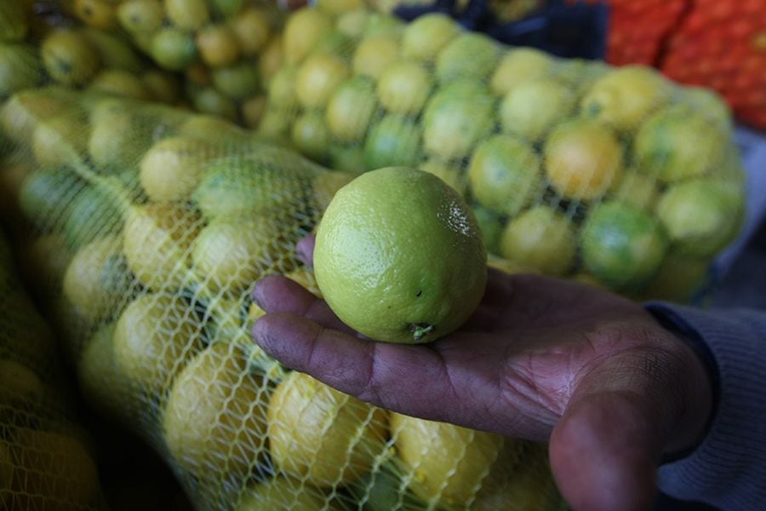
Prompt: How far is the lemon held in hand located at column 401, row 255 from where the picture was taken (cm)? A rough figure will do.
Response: around 24 cm

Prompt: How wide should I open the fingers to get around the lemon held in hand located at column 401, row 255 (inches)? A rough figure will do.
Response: around 3 in

